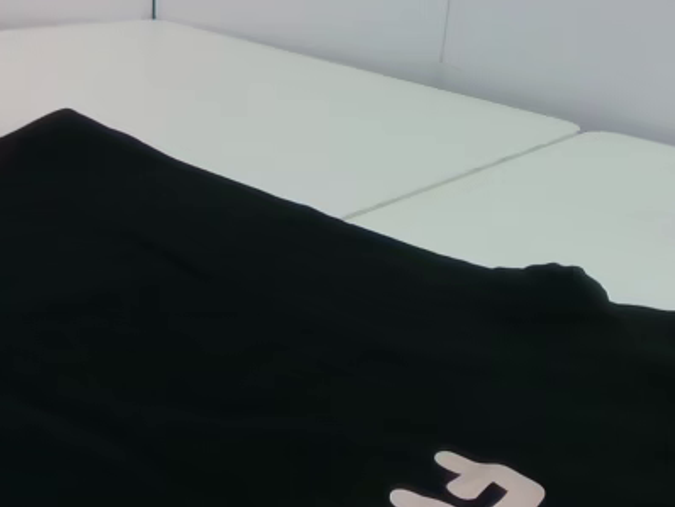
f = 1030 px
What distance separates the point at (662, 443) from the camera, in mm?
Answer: About 425 mm
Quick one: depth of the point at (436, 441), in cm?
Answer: About 41.5 cm
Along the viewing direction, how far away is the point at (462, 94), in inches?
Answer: About 39.9 in
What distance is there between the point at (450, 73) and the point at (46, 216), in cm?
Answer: About 52.6 cm
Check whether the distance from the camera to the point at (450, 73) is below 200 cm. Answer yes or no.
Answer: Yes
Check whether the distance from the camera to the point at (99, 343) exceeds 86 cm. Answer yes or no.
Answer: No
